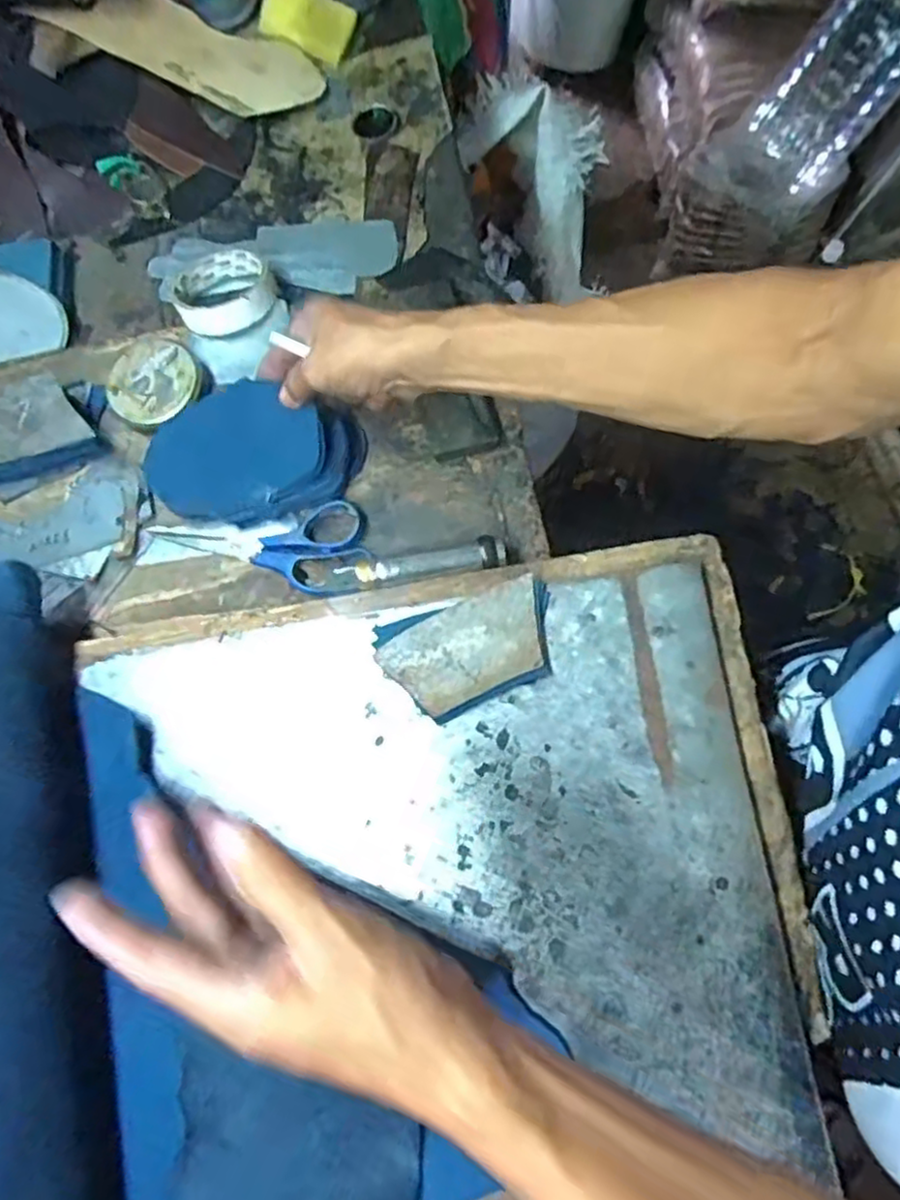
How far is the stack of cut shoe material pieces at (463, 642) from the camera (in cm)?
48.1
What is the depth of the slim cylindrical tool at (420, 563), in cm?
51.8
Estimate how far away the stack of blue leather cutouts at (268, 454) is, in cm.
54.2
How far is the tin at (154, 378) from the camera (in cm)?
57.5
